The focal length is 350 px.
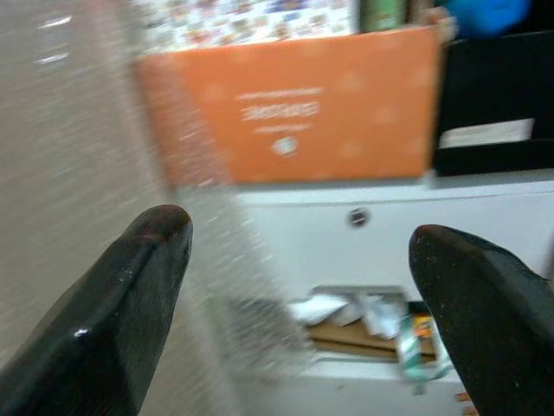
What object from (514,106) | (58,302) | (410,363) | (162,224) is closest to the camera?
(58,302)

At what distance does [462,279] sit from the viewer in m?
0.078

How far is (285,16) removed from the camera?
328 mm

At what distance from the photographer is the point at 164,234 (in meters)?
0.080

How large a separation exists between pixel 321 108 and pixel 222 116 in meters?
0.098

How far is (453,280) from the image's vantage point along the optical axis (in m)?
0.082

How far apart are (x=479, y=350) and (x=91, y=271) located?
78 millimetres

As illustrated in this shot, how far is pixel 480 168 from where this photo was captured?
34.3 cm

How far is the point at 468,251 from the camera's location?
0.253ft

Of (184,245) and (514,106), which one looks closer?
(184,245)

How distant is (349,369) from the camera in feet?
1.733

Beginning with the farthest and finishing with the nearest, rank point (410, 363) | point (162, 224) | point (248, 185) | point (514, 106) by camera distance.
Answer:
point (410, 363) → point (248, 185) → point (514, 106) → point (162, 224)

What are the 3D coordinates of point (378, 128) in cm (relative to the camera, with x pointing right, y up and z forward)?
(9.6, 7.6, 33.9)

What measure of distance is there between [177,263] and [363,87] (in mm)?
283

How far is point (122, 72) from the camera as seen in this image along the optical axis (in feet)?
0.992

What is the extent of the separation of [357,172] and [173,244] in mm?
303

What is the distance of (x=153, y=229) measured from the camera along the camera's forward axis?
79 millimetres

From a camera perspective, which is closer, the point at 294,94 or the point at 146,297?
the point at 146,297

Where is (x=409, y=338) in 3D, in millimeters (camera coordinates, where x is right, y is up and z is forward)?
(185, -186, 498)

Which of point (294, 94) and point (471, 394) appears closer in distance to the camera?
point (471, 394)

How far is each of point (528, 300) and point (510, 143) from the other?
1.066ft

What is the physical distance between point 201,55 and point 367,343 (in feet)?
1.405

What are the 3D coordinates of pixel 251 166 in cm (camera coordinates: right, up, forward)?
(-2.9, 4.3, 37.1)
